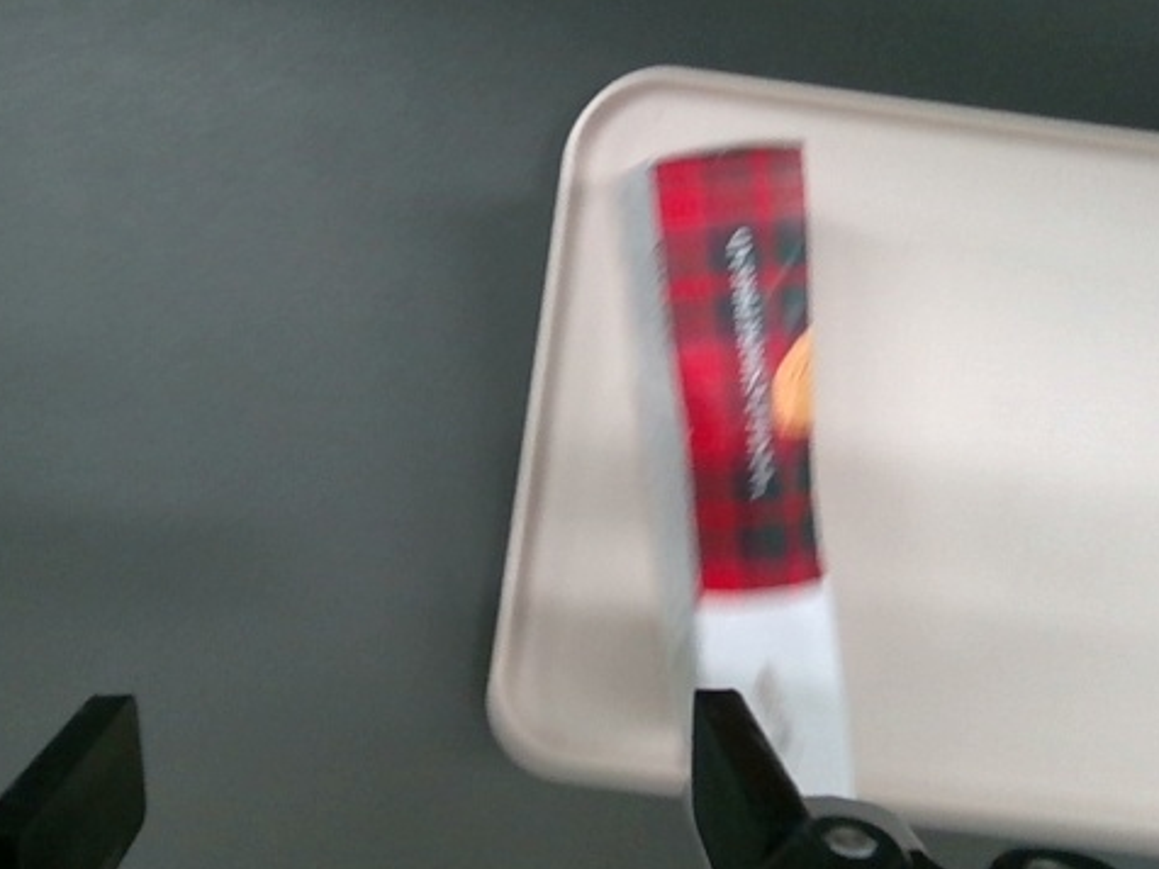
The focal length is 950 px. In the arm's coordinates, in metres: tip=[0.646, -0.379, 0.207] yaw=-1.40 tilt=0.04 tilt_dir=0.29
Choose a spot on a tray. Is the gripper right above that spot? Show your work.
Tray: pixel (534, 604)
Where the gripper would land: (447, 468)
Error right in the image: about 0.033 m
Error up in the image: about -0.054 m
Image right, in the arm's axes = (cos(yaw), sin(yaw)) = (cos(-1.40), sin(-1.40)) = (0.170, -0.985)
Image up, in the arm's axes = (-sin(yaw), cos(yaw)) = (0.985, 0.170)
Move = error right * image right + error up * image up = 0.033 * (0.170, -0.985) + (-0.054) * (0.985, 0.170) = (-0.048, -0.042) m
Target = tip + move = (0.646, -0.379) + (-0.048, -0.042) = (0.598, -0.421) m
Length of the move = sqrt((-0.048)^2 + (-0.042)^2) = 0.064 m
Lined up (within 0.02 m)? 0.064 >= 0.02, so no
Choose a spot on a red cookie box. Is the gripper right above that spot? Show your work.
Red cookie box: pixel (743, 434)
Where the gripper would land: (447, 468)
Error right in the image: about 0.098 m
Error up in the image: about 0.021 m
Image right, in the arm's axes = (cos(yaw), sin(yaw)) = (cos(-1.40), sin(-1.40)) = (0.170, -0.985)
Image up, in the arm's axes = (-sin(yaw), cos(yaw)) = (0.985, 0.170)
Move = error right * image right + error up * image up = 0.098 * (0.170, -0.985) + 0.021 * (0.985, 0.170) = (0.037, -0.093) m
Target = tip + move = (0.646, -0.379) + (0.037, -0.093) = (0.683, -0.472) m
Length of the move = sqrt(0.037^2 + (-0.093)^2) = 0.100 m
Lined up (within 0.02 m)? 0.100 >= 0.02, so no
